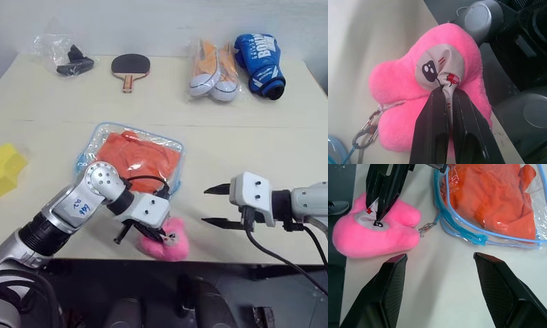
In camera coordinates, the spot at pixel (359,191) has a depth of 0.192 metres.
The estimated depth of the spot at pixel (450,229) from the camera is 0.200 metres.
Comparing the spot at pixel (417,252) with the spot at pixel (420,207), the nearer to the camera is the spot at pixel (417,252).
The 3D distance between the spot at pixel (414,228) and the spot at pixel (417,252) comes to 0.037 metres.
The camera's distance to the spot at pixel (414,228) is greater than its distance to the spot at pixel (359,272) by 0.043 metres.
